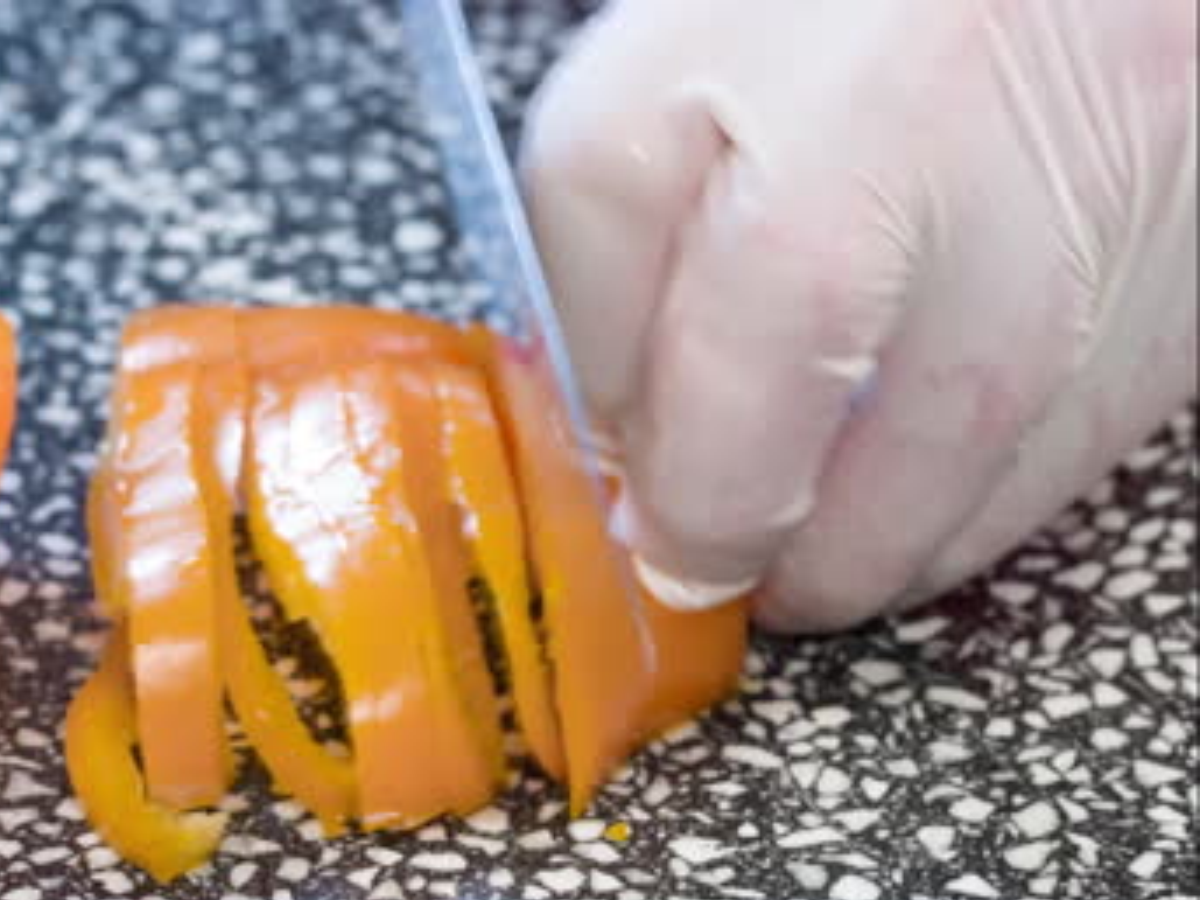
Operator: In the actual world, the surface at [956, 782] is how far from the bell pepper slice at [575, 579], in centimetres? Reply in plain English.
Robot: About 5.2cm, straight-line.
Operator: Guess how far the surface at [309, 397] is from the lens. In centimetres, please. Reply in plain English.
Robot: The camera is 50.9cm from the surface at [309, 397].
Operator: I want to know how far the bell pepper slice at [575, 579] is from the camera. In centimetres, please. Reply in plain English.
Robot: The depth is 49.4cm.
Operator: The surface at [956, 782] — depth, in centimetres? Reply in plain English.
Robot: Approximately 49.9cm.
Operator: depth from camera for the orange bell pepper at [372, 565]
In centimetres, please. Reply in plain English.
Robot: About 49.0cm from the camera.
Operator: Depth of the surface at [676, 607] from the viewer, in centimetres? Reply in plain English.
Robot: Roughly 51.2cm.
Operator: Work out how far the surface at [1166, 649] is from the camera's viewpoint. In centimetres, please. Reply in plain English.
Robot: It's 52.6cm away.
Operator: distance from the surface at [676, 607] to the orange bell pepper at [372, 565], in centimetres? Reply in plain English.
Robot: roughly 4.4cm
